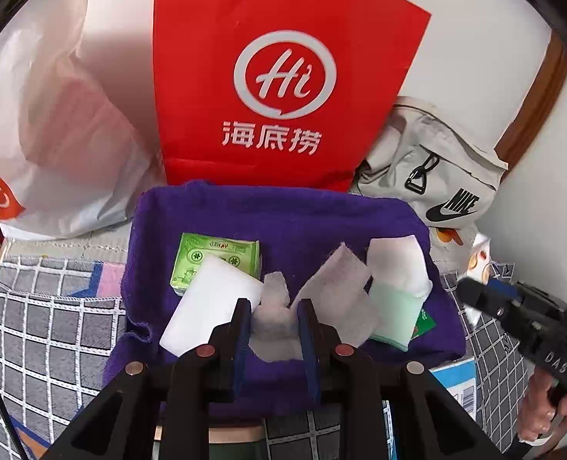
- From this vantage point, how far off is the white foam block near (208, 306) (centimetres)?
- roughly 14.9 centimetres
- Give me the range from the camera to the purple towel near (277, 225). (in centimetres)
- roughly 26.2 centimetres
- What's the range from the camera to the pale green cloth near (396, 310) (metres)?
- roughly 0.210 metres
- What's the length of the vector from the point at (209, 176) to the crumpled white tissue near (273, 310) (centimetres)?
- roughly 17.9 centimetres
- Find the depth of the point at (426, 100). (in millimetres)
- roughly 312 millimetres
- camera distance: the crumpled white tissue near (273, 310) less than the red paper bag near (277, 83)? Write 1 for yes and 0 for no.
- 1
